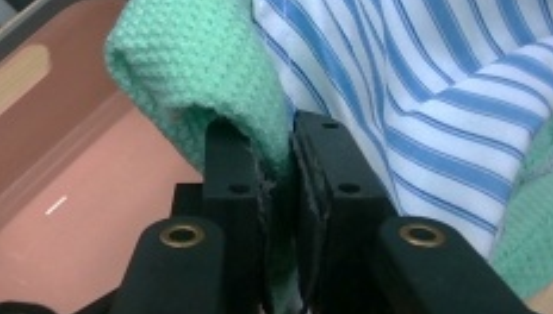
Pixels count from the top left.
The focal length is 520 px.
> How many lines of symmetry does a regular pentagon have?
A regular pentagon has five lines of symmetry.
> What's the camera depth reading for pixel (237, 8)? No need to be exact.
101 mm.
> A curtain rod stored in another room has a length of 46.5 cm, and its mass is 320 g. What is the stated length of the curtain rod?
46.5 cm
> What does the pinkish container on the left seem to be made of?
It seems to be made of plastic.
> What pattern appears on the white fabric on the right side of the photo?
The white fabric has blue stripes of varying thickness.
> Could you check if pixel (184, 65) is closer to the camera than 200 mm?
Yes.
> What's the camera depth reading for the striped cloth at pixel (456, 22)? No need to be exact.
125 mm.
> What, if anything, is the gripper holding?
The gripper is holding a green textured cloth between its jaws.
